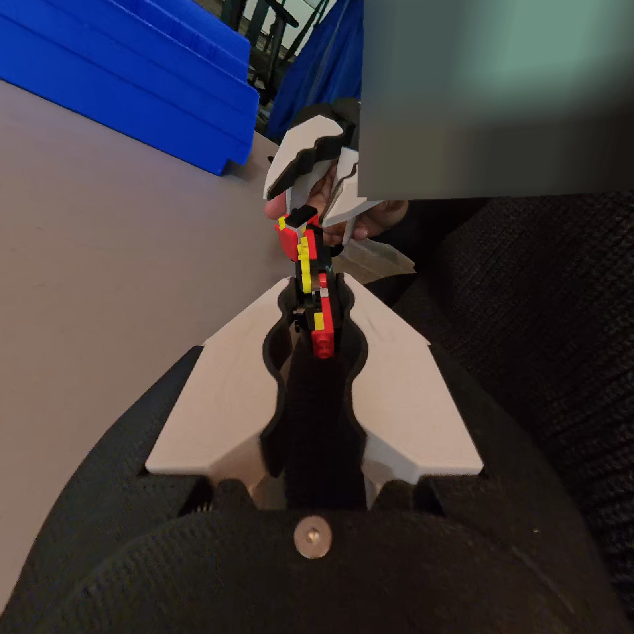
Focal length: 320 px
[request] Assess if the grey table at (60, 266) is at a larger distance from the camera than the spot at (160, 168). (yes/no)
[reply] no
[request] Please determine how far apart the spot at (160, 168) and the grey table at (60, 266) are. Answer in a sentence.
[reply] Between the spot at (160, 168) and the grey table at (60, 266), the distance is 17.0 centimeters.
[request] Is the spot at (450, 418) or the spot at (222, 105) the nearer one? Answer in a sentence.
[reply] Between the spot at (450, 418) and the spot at (222, 105), the one that comes first in depth is the spot at (450, 418).
[request] Range to the spot at (150, 58)? Answer in a sentence.
[reply] The estimated depth of the spot at (150, 58) from the camera is 27.8 centimeters.
[request] camera to the spot at (161, 404) distance pls
Answer in a sentence.
[reply] From where the picture was taken, the spot at (161, 404) is about 7.7 centimeters away.
[request] How far is the spot at (500, 227) from me, looking through this camera? Answer in a sentence.
[reply] The distance between the lens and the spot at (500, 227) is 21.6 centimeters.
